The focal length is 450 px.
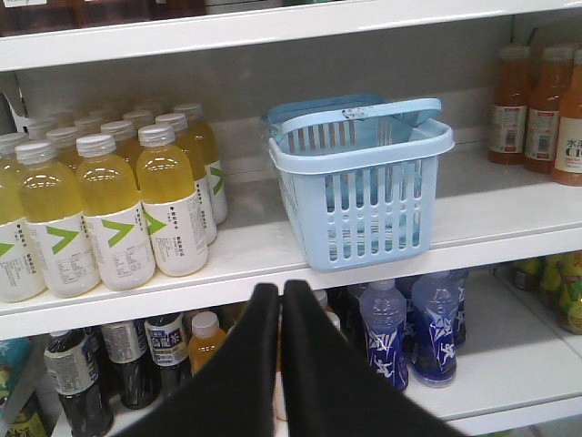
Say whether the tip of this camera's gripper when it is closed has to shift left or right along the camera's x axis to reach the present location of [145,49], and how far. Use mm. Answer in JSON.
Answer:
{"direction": "left", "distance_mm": 130}

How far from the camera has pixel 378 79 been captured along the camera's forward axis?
2.725 ft

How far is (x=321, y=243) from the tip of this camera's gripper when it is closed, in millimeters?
391

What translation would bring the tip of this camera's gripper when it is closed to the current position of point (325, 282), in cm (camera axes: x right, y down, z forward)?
(5.5, 7.1, 43.4)

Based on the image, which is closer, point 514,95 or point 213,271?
point 213,271

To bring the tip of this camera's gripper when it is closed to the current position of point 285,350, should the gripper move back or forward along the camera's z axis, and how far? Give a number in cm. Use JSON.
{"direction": "back", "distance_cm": 2.1}

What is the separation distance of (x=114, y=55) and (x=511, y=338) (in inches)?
31.41

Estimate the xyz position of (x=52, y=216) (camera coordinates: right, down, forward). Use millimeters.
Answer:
(-254, 17, 501)

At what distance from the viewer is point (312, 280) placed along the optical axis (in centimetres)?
55.3

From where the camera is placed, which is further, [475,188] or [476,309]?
[476,309]

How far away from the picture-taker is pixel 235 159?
0.849 m

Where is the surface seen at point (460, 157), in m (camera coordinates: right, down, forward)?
(0.343, -0.084, 0.859)

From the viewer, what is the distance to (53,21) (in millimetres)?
462

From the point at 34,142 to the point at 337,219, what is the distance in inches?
13.73

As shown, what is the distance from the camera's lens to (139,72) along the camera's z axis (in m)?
0.778

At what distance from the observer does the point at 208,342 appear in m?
0.656

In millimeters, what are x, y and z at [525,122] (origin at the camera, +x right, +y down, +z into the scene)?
(411, -132, 758)

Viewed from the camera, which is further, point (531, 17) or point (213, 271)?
point (531, 17)

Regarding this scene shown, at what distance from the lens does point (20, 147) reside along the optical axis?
486 millimetres

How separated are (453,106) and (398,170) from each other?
458mm

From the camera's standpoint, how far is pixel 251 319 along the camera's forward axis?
94mm

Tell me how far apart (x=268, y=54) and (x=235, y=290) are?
44.2 centimetres

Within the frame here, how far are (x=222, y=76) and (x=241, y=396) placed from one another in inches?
30.61

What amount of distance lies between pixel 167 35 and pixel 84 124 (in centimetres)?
23.4

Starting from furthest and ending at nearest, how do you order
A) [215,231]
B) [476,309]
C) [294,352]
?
[476,309] → [215,231] → [294,352]

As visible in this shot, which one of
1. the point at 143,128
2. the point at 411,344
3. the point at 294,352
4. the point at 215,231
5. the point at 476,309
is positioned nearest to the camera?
the point at 294,352

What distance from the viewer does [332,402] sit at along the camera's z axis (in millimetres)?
65
